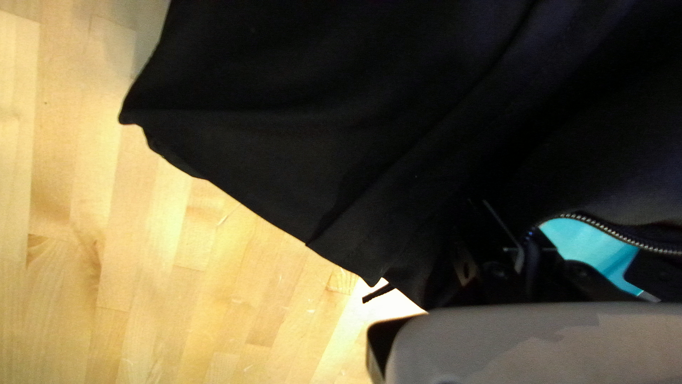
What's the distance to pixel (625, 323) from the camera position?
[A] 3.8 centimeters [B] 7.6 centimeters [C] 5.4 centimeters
[B]
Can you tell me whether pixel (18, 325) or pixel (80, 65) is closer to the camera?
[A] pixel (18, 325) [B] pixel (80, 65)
[B]
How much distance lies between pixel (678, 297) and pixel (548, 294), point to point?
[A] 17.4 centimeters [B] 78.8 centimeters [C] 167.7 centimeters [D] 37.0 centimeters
[A]
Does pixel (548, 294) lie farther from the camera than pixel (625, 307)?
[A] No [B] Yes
[B]
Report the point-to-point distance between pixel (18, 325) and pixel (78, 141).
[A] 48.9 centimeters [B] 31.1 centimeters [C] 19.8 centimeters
[C]
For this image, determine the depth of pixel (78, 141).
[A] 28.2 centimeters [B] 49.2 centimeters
[A]
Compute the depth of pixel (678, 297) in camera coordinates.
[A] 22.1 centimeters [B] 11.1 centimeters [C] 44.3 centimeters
[A]
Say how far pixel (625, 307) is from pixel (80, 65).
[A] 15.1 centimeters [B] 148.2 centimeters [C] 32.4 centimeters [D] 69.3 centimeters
[C]
